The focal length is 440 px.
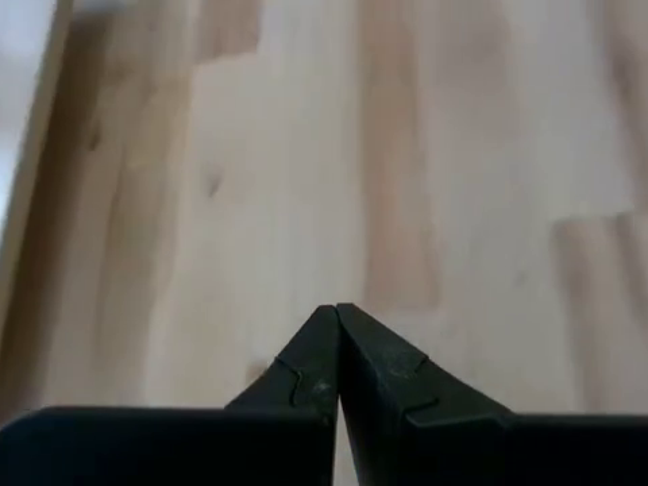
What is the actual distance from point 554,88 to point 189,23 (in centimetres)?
22.0

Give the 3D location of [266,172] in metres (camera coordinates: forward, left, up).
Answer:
(0.228, 0.030, 0.037)

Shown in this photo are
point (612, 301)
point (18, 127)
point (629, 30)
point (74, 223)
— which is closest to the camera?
point (612, 301)

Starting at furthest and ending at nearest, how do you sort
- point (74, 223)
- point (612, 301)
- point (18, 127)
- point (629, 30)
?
point (74, 223), point (18, 127), point (629, 30), point (612, 301)

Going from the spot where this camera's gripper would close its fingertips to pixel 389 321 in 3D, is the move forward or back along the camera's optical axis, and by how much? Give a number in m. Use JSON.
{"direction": "forward", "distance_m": 0.078}

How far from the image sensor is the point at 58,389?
0.220 metres

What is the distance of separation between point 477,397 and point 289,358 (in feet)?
0.097

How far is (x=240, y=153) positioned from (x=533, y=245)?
0.149 meters

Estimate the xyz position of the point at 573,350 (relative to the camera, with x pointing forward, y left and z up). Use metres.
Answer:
(0.168, -0.092, -0.040)

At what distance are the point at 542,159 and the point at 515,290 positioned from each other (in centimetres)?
5.9

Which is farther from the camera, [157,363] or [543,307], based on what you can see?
[157,363]

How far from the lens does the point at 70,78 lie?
0.974 ft

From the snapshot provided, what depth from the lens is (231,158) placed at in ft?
0.778

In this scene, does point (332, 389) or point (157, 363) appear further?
point (157, 363)

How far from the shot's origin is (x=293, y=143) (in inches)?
9.02

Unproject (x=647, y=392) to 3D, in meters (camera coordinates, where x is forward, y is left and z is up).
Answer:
(0.158, -0.111, -0.052)

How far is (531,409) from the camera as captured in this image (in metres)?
0.165

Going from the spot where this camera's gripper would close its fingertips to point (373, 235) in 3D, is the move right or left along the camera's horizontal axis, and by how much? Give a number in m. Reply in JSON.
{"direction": "right", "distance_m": 0.020}

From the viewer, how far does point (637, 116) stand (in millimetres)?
189

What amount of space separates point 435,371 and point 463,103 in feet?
0.564

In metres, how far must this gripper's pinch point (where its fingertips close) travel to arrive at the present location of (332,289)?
0.089

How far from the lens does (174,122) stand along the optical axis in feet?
0.843

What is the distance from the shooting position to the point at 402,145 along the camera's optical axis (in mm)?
212

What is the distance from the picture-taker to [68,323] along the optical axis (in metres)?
0.232

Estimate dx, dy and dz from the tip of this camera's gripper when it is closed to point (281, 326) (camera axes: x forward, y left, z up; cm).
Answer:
(9.0, 2.2, -1.8)

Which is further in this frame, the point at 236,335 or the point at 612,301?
the point at 236,335

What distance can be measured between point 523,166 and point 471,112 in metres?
0.036
